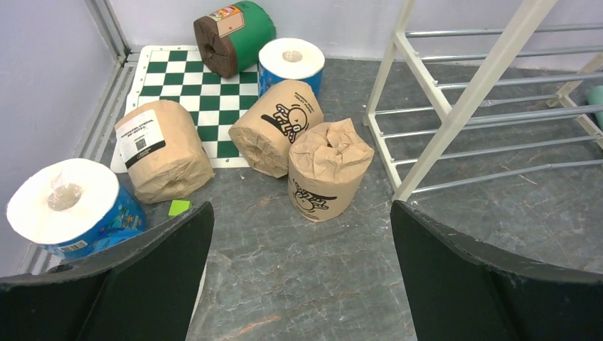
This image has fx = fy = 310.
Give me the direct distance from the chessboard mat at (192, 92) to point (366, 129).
Approximately 34.4 centimetres.

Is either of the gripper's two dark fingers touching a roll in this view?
No, neither finger is touching one.

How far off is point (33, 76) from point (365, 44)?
Approximately 61.6 centimetres.

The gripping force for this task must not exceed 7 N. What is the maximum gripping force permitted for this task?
The maximum permitted gripping force is 7 N.

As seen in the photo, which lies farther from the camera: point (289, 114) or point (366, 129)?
Point (366, 129).

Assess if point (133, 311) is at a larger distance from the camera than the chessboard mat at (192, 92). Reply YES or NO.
NO.

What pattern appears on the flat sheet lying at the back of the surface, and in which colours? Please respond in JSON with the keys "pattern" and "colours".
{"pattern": "checkerboard", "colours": ["green", "white"]}

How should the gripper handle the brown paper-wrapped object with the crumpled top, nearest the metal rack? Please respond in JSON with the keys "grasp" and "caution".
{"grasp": "Close the fingers gently around opposite sides of the object and lift it straight up.", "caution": "Avoid tearing the paper wrapping or striking the adjacent rack."}

